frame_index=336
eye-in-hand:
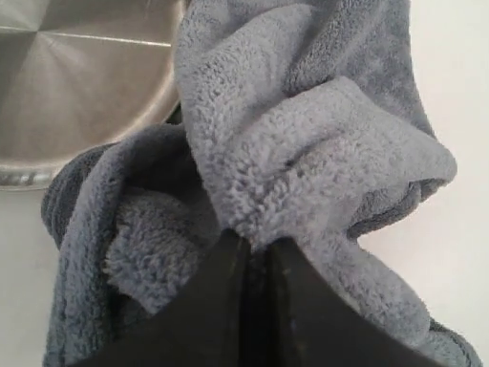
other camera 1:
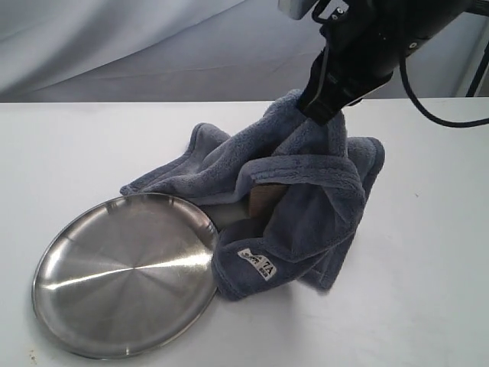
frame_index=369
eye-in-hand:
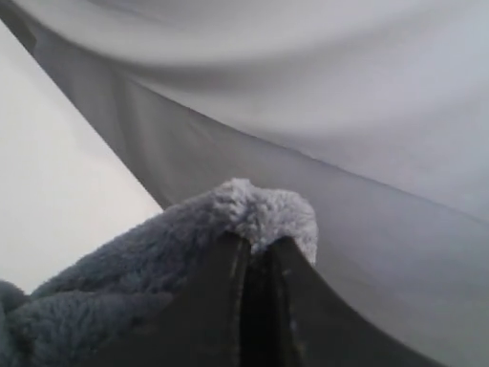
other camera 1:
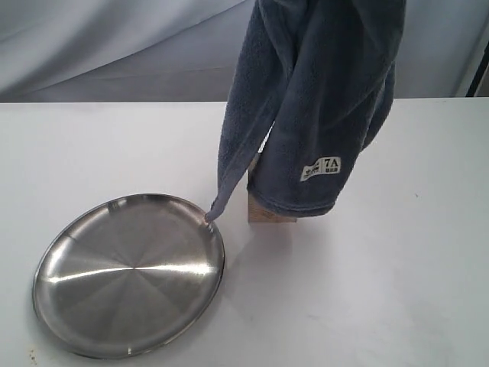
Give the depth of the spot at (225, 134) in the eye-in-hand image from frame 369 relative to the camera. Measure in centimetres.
118.1 cm
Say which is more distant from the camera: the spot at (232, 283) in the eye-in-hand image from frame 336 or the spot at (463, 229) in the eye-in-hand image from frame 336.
The spot at (463, 229) in the eye-in-hand image from frame 336
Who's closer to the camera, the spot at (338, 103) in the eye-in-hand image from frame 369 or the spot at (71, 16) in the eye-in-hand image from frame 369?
The spot at (338, 103) in the eye-in-hand image from frame 369
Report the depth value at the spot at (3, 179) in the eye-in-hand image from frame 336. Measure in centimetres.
35.4 cm
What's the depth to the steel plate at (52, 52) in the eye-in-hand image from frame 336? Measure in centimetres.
37.3 cm
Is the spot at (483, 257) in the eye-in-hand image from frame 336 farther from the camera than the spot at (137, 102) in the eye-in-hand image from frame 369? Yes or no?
No
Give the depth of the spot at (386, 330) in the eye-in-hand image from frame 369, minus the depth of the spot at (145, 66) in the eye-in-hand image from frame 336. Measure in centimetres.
71.0 cm
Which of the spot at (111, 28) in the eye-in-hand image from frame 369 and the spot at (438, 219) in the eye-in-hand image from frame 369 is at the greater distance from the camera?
The spot at (111, 28) in the eye-in-hand image from frame 369
